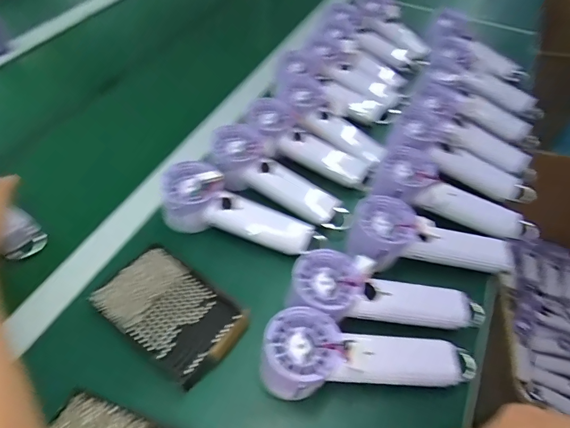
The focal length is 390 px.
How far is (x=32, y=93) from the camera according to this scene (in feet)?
2.940

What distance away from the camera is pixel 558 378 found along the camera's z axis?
1.059 metres

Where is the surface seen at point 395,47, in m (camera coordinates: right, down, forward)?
(0.197, -0.296, 0.698)

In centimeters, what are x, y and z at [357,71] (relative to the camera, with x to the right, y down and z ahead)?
(11.7, -22.9, 63.1)

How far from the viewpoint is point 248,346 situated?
377mm

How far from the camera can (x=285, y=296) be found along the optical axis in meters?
0.421

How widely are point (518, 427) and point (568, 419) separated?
0.046 m

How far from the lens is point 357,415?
1.174 feet

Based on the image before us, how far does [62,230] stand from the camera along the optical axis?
3.454 feet

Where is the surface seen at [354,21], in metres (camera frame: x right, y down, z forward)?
(0.127, -0.353, 0.718)

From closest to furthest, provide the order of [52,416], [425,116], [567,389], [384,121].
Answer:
[52,416], [425,116], [384,121], [567,389]

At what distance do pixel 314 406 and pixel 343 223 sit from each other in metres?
0.207

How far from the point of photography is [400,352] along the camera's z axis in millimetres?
356

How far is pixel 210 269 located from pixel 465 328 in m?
0.274

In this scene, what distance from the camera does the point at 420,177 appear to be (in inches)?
18.31

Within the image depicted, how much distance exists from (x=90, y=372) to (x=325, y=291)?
225 millimetres

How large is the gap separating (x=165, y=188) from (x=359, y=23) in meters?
0.499

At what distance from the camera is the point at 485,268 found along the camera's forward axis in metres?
0.431

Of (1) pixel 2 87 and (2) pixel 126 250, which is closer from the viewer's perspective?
(2) pixel 126 250

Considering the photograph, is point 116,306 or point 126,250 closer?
point 116,306

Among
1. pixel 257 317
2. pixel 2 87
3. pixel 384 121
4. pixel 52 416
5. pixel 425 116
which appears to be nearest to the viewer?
pixel 52 416

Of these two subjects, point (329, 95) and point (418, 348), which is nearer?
point (418, 348)

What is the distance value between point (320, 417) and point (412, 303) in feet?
0.452
